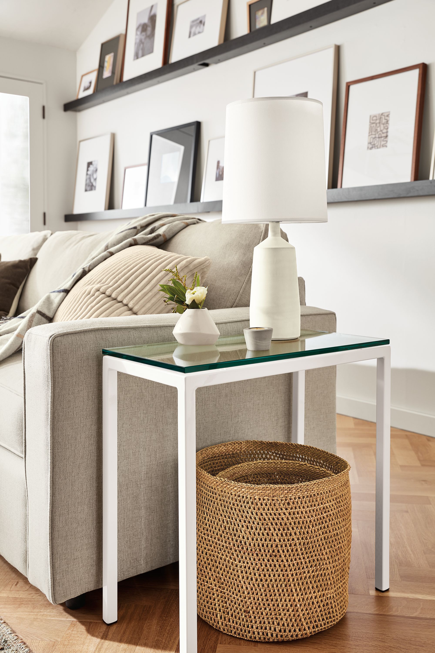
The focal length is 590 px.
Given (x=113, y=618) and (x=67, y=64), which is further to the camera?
(x=67, y=64)

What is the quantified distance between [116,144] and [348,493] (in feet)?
13.1

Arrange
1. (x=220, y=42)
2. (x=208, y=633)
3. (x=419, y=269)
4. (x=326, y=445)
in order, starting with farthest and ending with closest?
(x=220, y=42) > (x=419, y=269) > (x=326, y=445) > (x=208, y=633)

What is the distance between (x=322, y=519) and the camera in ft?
3.99

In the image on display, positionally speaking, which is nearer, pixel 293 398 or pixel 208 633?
pixel 208 633

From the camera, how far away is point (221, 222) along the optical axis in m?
1.75

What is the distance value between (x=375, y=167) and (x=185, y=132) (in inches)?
62.9

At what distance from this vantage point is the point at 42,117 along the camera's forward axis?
5.02 metres

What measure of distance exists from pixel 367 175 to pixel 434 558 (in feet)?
6.07

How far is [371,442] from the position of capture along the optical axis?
259 centimetres

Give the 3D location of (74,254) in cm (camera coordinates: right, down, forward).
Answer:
(-60, -30, 248)

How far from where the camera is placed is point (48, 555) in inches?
47.9

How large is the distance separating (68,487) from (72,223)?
426 centimetres

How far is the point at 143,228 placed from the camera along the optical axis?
2111 mm

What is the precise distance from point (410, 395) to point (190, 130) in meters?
2.27

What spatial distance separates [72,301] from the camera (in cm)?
174

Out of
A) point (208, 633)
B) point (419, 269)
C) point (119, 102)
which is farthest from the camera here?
point (119, 102)

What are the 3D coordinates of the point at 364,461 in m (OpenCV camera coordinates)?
(0.58, 0.54, 2.34)

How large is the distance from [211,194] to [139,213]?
71cm

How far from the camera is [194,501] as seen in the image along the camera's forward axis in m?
1.07

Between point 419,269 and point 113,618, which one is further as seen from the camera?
point 419,269

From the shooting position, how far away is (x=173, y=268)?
165cm

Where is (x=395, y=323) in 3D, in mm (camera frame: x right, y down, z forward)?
(848, -16, 2816)
